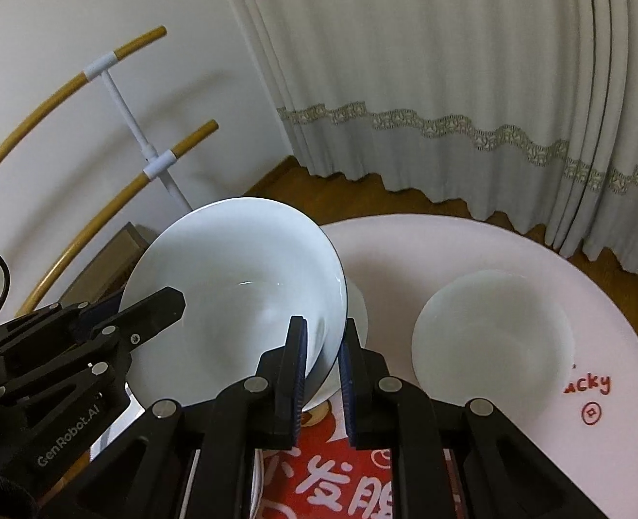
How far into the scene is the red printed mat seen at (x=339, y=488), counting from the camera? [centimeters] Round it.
19
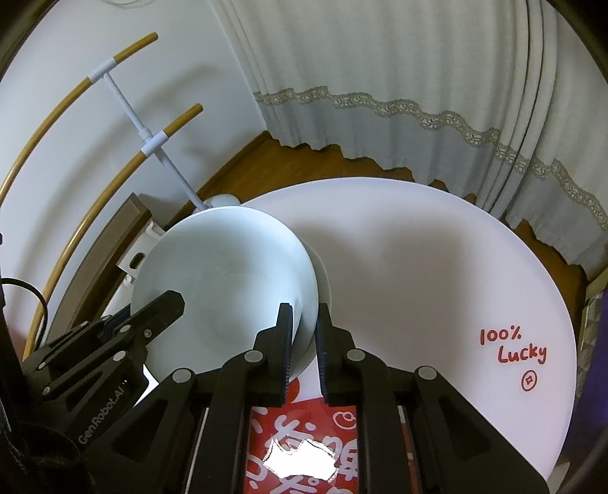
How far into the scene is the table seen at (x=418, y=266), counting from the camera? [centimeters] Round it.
20
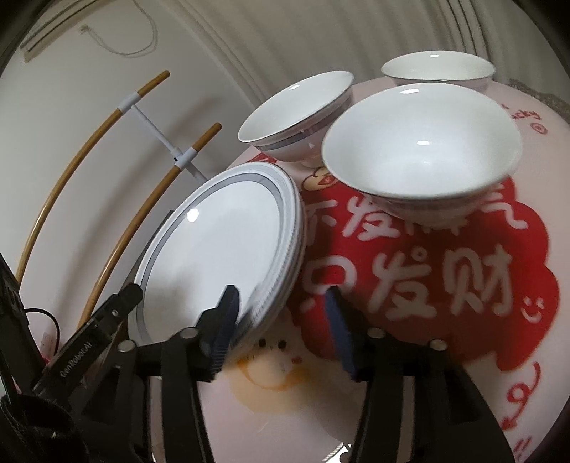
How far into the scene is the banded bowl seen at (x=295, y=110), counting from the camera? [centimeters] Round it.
23
